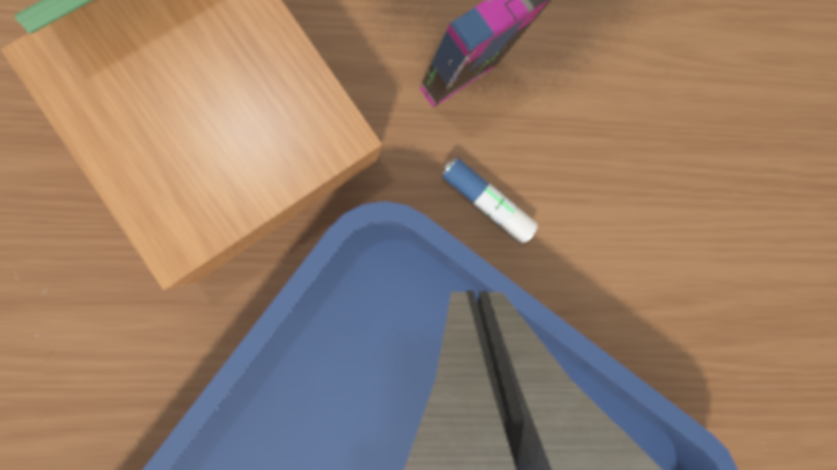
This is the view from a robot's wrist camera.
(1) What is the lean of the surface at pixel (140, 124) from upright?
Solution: 90 degrees
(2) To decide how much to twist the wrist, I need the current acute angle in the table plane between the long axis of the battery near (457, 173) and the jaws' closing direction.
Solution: 39 degrees
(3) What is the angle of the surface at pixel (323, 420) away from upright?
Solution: 90 degrees
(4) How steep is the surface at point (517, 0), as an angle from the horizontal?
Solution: 1 degree
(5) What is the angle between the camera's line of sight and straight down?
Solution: 9 degrees
